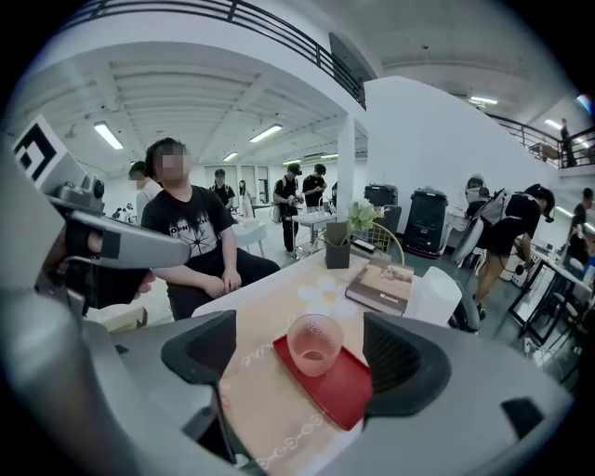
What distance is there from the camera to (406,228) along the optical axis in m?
1.93

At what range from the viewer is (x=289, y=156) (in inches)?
186.76

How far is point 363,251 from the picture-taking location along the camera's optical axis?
73.8 cm

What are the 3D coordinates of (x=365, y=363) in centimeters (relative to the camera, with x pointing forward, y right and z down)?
(19.0, 12.2, 21.5)

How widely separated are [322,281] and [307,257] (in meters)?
0.16

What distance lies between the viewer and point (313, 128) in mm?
2684

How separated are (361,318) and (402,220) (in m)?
2.78

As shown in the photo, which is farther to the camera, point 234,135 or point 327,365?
point 234,135

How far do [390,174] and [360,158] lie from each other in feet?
5.77

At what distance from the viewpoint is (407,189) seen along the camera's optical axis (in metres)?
2.10

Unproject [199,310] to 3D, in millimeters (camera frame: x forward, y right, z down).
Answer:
(309, -263, 182)

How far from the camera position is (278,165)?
4.91 metres

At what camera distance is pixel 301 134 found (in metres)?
2.93

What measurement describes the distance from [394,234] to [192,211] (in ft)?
5.61

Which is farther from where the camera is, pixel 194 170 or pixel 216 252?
pixel 194 170

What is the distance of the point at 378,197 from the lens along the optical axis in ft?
6.78

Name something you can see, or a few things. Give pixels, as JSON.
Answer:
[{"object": "red tray", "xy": [346, 399]}, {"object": "cup", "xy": [314, 344]}]

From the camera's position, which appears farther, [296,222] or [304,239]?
[304,239]
